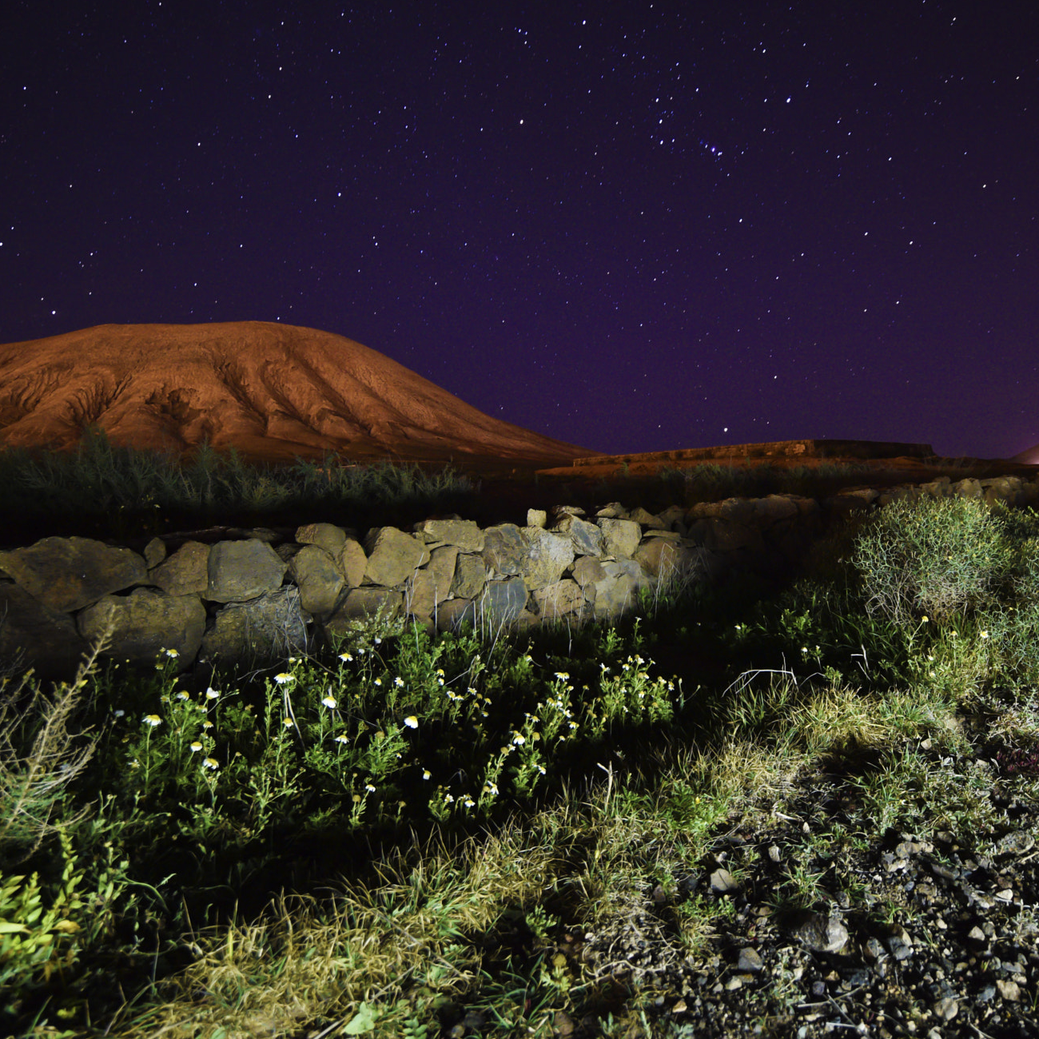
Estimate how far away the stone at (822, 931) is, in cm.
201.6
